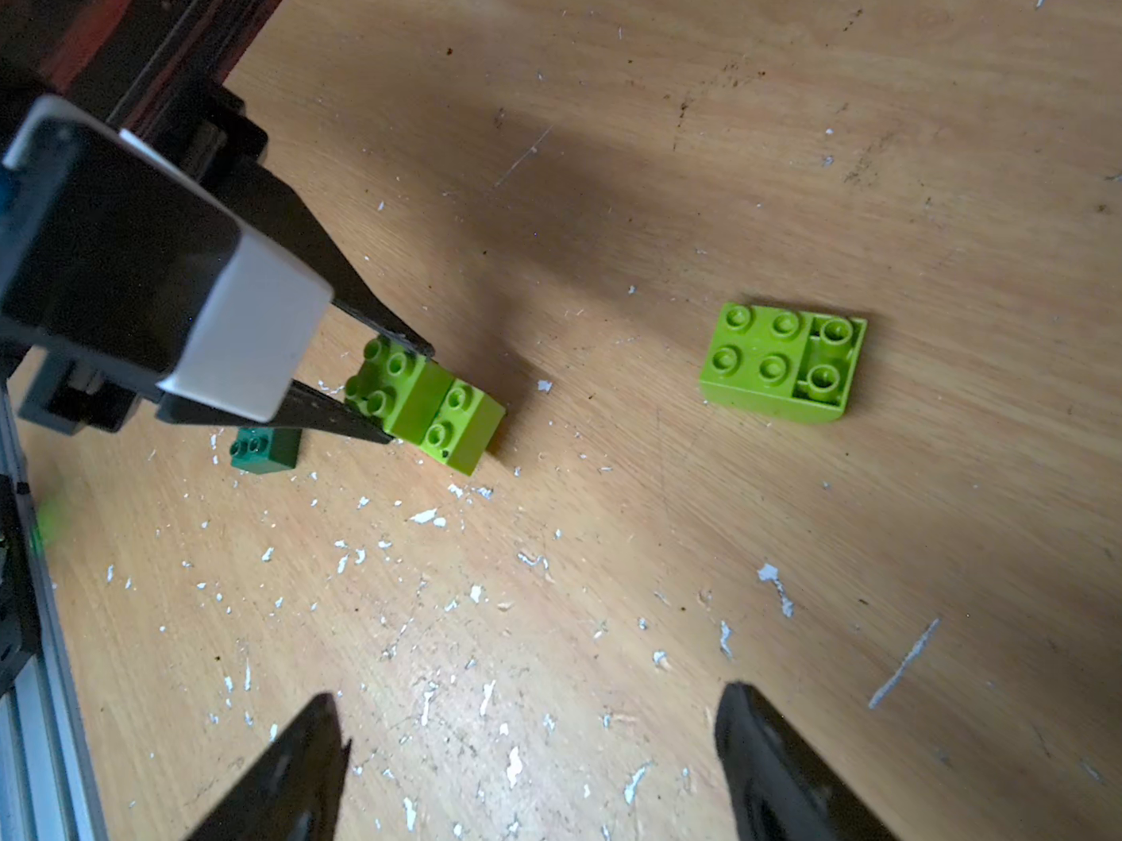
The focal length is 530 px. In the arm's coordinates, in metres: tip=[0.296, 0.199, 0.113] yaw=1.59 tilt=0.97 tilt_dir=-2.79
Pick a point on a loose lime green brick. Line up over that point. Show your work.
Loose lime green brick: pixel (781, 362)
Going straight down, the gripper lands at: (659, 700)
Error right in the picture ~ 0.057 m
Error up in the picture ~ 0.098 m
Picture right, in the arm's axes = (cos(yaw), sin(yaw)) = (cos(1.59), sin(1.59)) = (-0.019, 1.000)
Picture up, in the arm's axes = (-sin(yaw), cos(yaw)) = (-1.000, -0.019)
Move = error right * picture right + error up * picture up = 0.057 * (-0.019, 1.000) + 0.098 * (-1.000, -0.019) = (-0.099, 0.055) m
Target = tip + move = (0.296, 0.199) + (-0.099, 0.055) = (0.197, 0.254) m
Distance to move = sqrt((-0.099)**2 + 0.055**2) = 0.113 m
Lined up already (within 0.02 m)? 0.113 >= 0.02, so no
